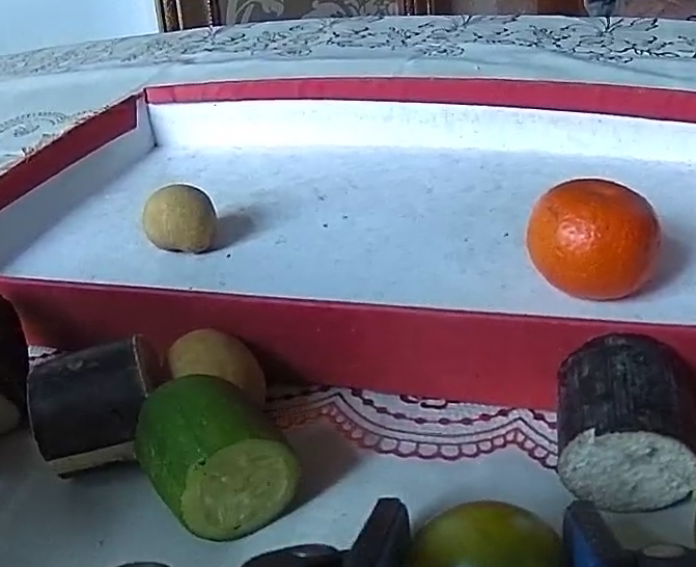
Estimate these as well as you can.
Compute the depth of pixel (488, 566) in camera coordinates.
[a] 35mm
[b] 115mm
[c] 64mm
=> b
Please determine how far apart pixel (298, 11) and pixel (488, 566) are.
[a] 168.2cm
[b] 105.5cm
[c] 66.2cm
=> b
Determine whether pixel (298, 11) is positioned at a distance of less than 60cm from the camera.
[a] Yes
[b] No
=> b
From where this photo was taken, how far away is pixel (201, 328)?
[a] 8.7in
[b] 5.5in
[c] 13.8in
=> a
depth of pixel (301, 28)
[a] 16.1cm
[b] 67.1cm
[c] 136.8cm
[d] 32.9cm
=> b
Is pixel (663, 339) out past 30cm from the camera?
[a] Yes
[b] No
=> b
